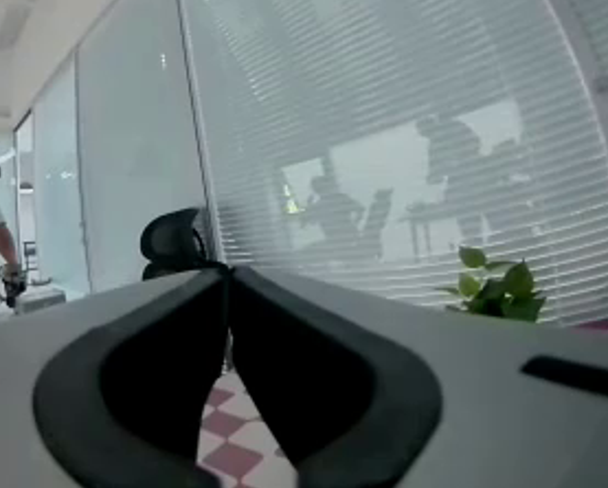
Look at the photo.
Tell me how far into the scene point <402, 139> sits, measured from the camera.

approximately 0.77 m

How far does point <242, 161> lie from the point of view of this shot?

approximately 1.02 m

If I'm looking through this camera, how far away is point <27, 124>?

approximately 2.47 m

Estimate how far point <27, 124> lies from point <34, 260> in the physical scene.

approximately 1.44 m

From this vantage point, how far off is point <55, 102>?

approximately 1.82 m

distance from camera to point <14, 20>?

approximately 2.13 m

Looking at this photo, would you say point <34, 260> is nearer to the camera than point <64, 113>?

no

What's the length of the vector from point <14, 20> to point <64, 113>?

approximately 2.11 m

